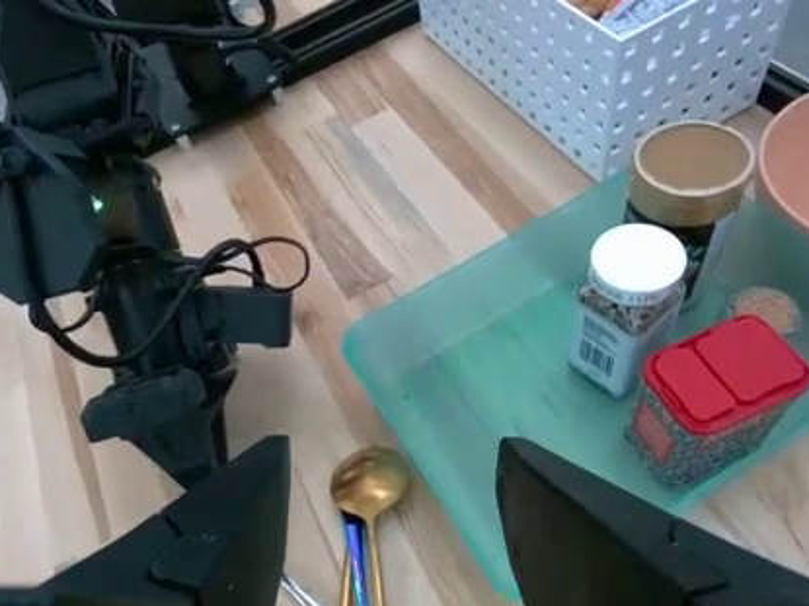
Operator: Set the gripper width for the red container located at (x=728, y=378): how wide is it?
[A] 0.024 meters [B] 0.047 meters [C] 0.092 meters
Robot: [C]
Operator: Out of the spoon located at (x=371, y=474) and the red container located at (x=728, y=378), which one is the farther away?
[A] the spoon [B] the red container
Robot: [A]
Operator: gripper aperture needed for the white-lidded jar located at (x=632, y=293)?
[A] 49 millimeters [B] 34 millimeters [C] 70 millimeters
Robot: [A]
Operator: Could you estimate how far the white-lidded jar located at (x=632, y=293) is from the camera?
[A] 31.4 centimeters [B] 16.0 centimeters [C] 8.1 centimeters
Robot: [A]
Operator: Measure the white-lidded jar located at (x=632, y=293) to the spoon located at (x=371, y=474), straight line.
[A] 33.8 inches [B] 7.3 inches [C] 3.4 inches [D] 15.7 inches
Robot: [B]
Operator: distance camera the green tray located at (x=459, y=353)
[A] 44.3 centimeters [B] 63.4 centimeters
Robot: [A]
